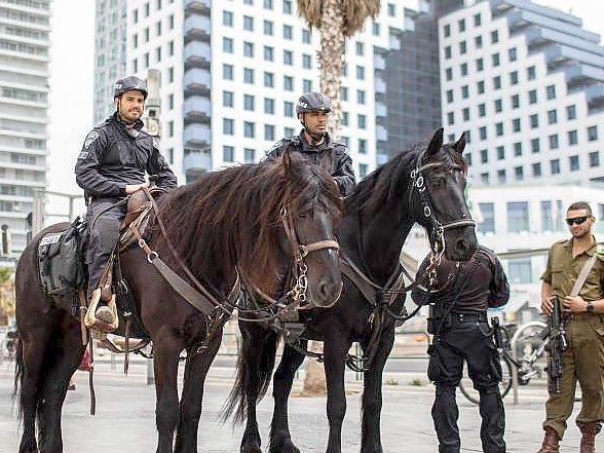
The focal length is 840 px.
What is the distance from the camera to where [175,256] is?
5730 mm

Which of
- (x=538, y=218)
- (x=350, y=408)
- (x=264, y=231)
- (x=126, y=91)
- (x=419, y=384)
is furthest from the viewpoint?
(x=538, y=218)

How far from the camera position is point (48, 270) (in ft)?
21.6

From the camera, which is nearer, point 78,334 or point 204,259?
point 204,259

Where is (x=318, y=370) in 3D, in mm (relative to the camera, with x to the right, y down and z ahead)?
(304, 2575, 15011)

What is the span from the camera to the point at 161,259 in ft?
19.0

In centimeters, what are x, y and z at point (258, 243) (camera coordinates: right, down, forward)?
(-29, 11, 550)

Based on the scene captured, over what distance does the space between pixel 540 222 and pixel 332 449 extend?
64.4 m

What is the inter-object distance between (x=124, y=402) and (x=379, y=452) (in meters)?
8.26

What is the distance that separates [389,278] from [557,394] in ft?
6.08

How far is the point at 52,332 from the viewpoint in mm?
6964

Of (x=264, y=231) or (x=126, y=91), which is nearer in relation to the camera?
(x=264, y=231)

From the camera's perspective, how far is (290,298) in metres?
5.54

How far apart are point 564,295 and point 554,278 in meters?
0.22

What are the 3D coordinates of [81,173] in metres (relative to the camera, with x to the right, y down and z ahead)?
(-1.67, -0.41, 6.44)

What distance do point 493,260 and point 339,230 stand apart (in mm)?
1379

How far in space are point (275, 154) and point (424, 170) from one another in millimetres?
1476

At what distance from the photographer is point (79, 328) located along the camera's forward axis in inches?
279

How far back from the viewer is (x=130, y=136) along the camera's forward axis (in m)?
6.69

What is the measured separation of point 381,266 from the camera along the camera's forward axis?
6.59 metres

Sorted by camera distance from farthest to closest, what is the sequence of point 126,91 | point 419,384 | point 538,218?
point 538,218 > point 419,384 > point 126,91

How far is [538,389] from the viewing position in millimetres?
15557

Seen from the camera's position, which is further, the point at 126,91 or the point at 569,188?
the point at 569,188
